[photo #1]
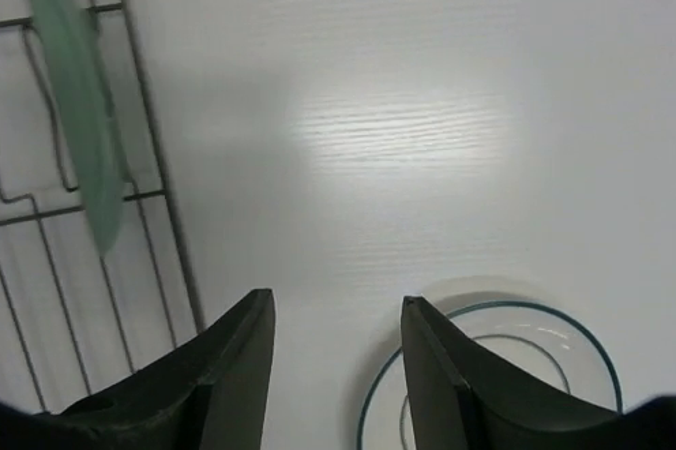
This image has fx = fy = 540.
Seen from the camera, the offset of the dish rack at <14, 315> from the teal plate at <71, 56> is 5 centimeters left, 16 centimeters down and 3 centimeters forward.
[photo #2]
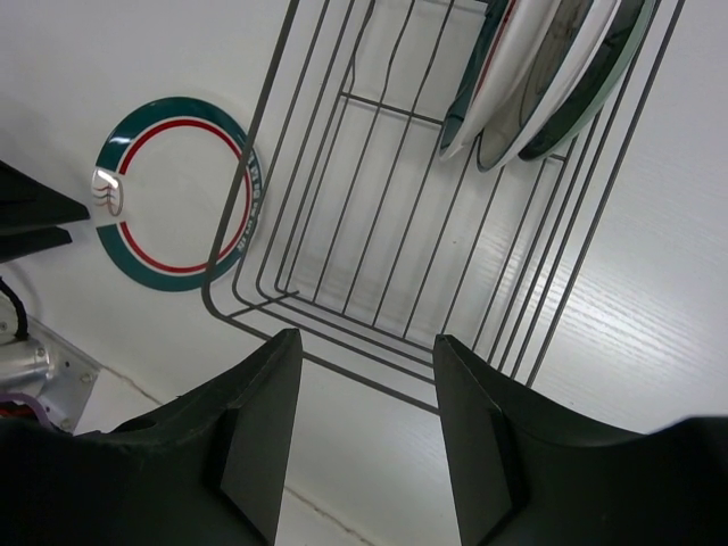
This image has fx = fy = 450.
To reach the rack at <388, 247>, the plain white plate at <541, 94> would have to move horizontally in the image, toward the left.
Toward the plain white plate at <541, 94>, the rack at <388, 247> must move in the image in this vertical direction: up.
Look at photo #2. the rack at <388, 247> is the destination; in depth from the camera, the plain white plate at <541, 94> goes farther
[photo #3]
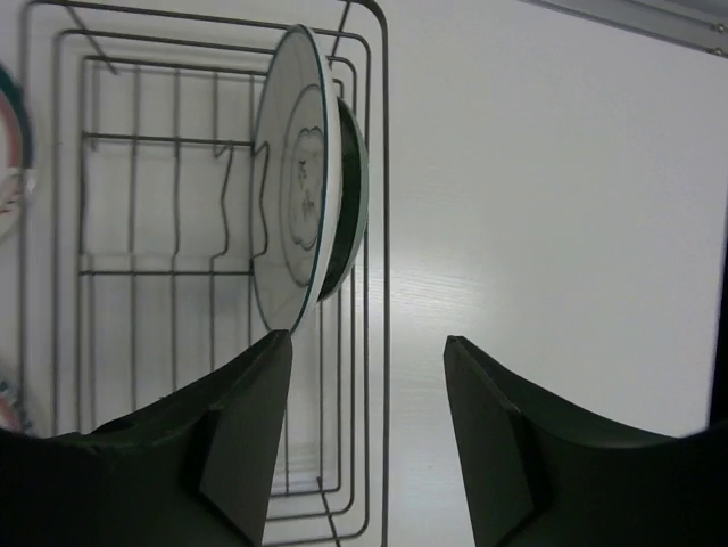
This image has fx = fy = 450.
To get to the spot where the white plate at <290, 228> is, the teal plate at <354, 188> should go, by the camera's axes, 5 centimeters left, 2 centimeters down and 4 centimeters forward.
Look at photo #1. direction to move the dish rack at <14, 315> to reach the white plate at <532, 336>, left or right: right
